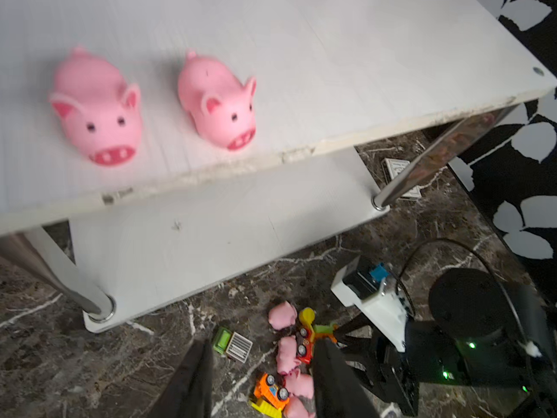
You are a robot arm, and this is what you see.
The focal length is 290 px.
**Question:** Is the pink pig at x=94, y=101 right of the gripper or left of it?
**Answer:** left

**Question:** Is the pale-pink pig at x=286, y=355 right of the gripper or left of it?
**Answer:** right

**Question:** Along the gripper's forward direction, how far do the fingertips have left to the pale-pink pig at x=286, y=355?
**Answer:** approximately 7.9 inches

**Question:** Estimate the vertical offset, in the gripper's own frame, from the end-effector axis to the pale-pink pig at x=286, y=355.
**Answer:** 11.5 inches down

